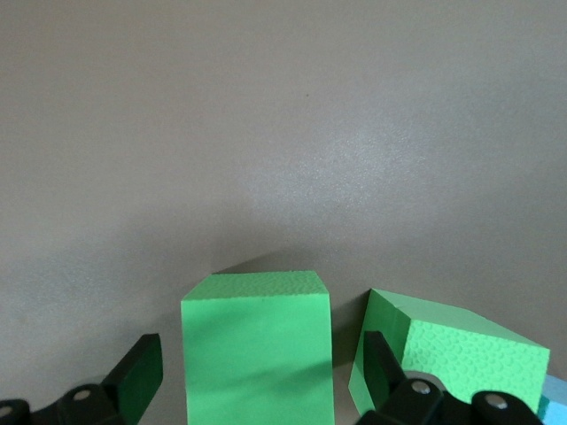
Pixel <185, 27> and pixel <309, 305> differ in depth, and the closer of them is pixel <309, 305>.
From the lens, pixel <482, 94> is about 20.2 cm away.
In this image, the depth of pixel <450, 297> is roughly 20.0 cm.
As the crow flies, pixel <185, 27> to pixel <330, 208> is 13.4 cm.
